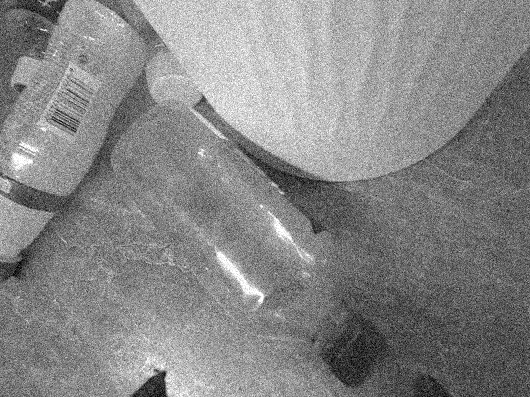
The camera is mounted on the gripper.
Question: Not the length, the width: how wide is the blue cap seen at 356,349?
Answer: approximately 29mm

